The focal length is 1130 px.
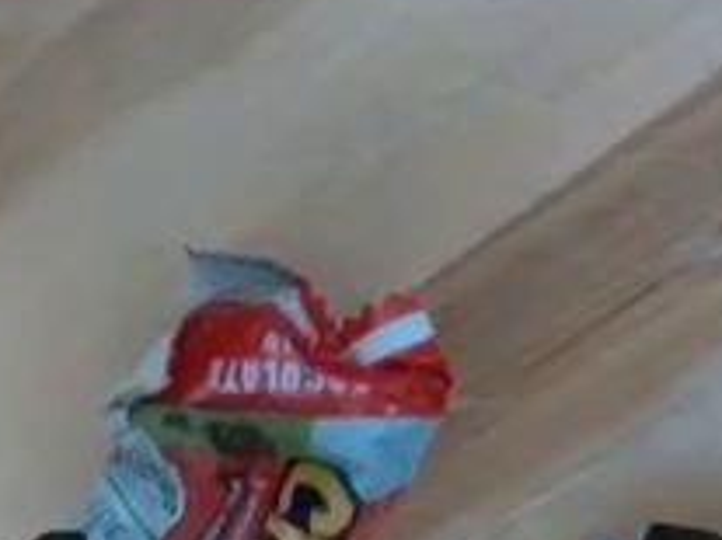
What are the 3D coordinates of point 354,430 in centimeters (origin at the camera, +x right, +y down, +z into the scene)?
(-0.1, 1.6, 11.2)

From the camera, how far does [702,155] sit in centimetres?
13.4

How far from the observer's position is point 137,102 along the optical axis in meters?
0.137

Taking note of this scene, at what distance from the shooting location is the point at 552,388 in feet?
0.455

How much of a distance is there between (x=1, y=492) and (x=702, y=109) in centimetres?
9.9

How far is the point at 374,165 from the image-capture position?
13.7 centimetres

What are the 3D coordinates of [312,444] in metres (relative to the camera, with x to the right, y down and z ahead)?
(-0.005, 0.018, 0.113)

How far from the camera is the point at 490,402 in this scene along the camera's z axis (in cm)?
13.9

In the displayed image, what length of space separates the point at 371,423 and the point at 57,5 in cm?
6.5

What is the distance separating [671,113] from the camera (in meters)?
0.133

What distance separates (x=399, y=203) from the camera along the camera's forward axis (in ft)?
0.449

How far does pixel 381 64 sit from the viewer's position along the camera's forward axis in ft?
0.443

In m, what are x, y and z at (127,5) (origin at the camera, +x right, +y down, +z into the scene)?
(-0.028, -0.032, 0.136)

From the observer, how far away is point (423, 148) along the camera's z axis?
13.6 centimetres

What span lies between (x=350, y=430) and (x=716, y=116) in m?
0.057
